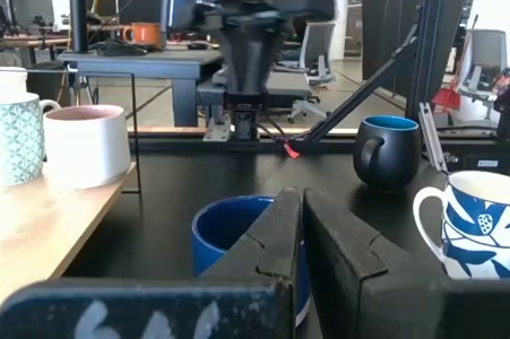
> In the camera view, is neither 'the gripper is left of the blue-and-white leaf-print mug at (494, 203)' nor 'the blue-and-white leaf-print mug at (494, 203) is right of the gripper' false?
Yes.
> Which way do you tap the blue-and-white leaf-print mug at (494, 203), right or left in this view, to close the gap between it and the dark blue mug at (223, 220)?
Left.
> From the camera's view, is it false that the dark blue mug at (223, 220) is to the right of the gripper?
Yes.
